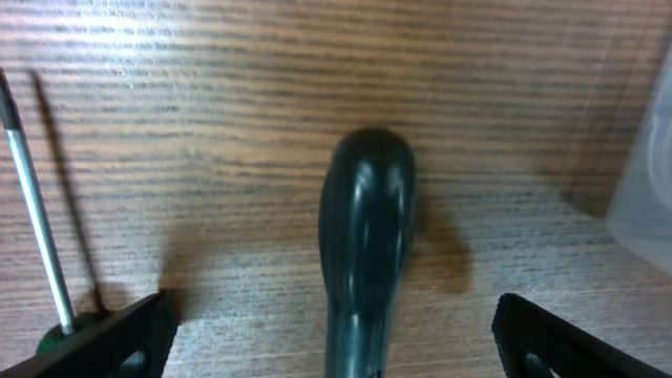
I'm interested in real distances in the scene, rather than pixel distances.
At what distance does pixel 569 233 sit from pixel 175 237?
0.383 ft

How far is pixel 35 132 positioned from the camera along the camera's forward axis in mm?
82

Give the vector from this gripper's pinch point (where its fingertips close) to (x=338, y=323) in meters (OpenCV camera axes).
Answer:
(0.001, 0.001, -0.006)

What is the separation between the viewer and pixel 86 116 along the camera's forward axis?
0.272 ft

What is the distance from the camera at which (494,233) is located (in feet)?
0.334

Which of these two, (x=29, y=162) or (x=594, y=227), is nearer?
(x=29, y=162)

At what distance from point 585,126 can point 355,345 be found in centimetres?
8.7

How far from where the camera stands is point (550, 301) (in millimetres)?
111

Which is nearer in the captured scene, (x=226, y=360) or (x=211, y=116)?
(x=211, y=116)

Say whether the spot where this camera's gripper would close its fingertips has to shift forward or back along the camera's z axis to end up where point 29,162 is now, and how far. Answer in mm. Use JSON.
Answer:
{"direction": "back", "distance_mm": 17}

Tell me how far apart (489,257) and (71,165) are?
11.9 cm

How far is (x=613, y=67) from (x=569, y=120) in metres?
0.017

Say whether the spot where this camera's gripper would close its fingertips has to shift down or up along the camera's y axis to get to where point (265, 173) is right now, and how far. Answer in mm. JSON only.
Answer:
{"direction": "up", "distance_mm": 38}

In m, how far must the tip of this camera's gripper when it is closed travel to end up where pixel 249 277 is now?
0.026

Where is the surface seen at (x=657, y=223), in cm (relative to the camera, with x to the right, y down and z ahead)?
(10.0, 1.0, 10.5)

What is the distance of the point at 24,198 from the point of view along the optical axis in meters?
0.088

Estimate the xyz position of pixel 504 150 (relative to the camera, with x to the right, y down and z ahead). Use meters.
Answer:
(0.047, -0.011, 0.094)

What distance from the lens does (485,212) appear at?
10.0cm

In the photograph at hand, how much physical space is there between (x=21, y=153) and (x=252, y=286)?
0.064 meters

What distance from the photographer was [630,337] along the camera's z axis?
11.9 cm

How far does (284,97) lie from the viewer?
0.280ft

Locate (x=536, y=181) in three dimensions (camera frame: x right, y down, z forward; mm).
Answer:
(58, -3, 98)

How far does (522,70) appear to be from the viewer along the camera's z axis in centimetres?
8.8
